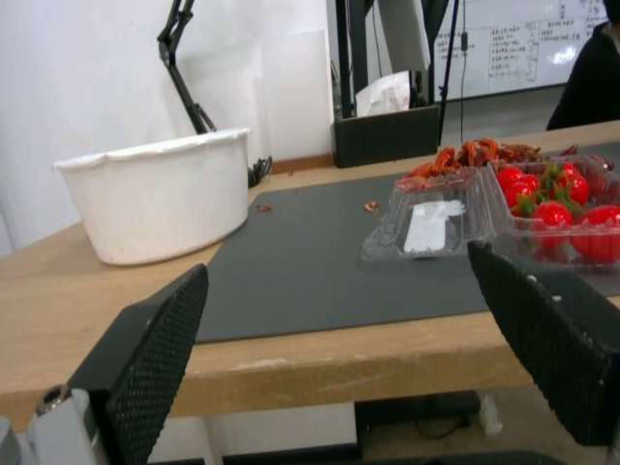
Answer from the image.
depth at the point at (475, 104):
103 in
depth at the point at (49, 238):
20 in
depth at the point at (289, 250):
13 in
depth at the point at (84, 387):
3 in
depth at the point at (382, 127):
27 in
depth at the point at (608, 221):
8 in
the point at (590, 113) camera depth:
61 in
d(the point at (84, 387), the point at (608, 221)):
11 in
